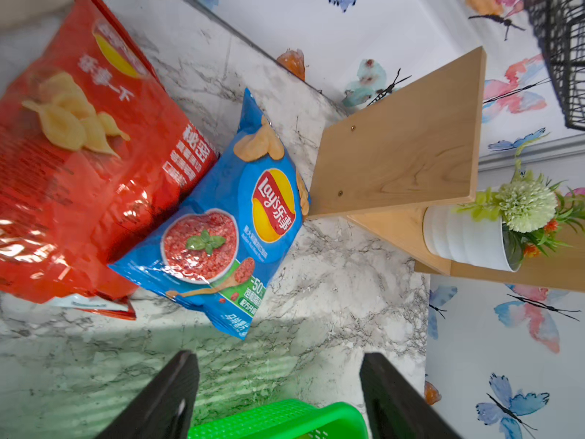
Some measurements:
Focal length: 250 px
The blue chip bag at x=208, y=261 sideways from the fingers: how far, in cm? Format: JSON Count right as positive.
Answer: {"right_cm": -6.1}
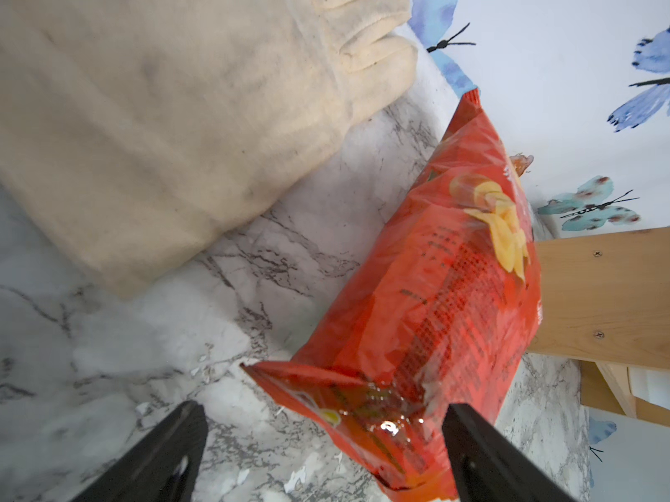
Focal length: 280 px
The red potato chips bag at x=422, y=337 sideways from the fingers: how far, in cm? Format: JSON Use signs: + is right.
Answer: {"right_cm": 3.5}
